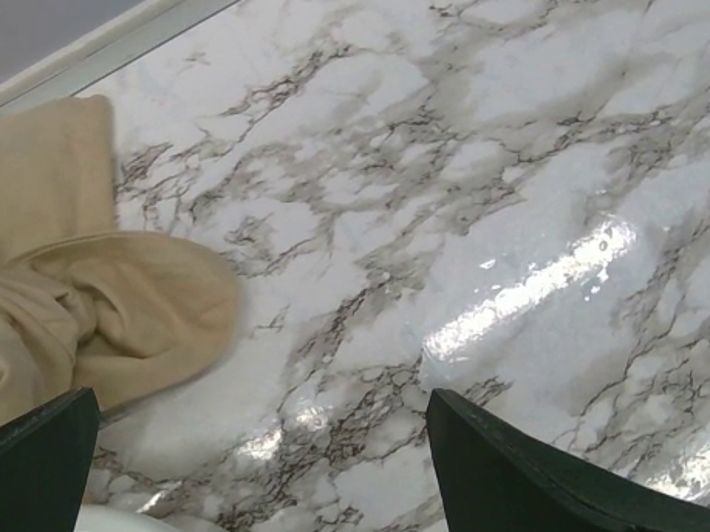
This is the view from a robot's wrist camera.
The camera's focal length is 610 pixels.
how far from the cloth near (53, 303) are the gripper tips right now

~23.8 cm

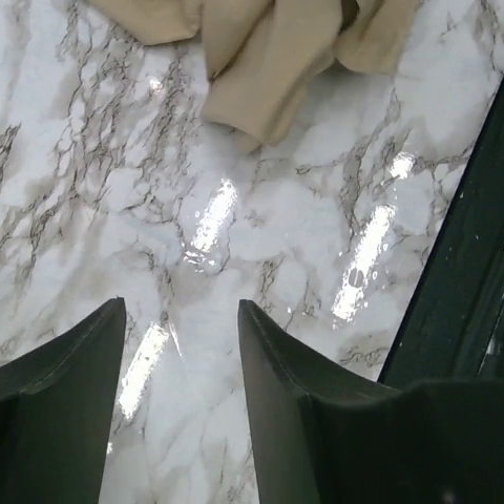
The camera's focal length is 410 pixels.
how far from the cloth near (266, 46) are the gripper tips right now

~26.7 cm

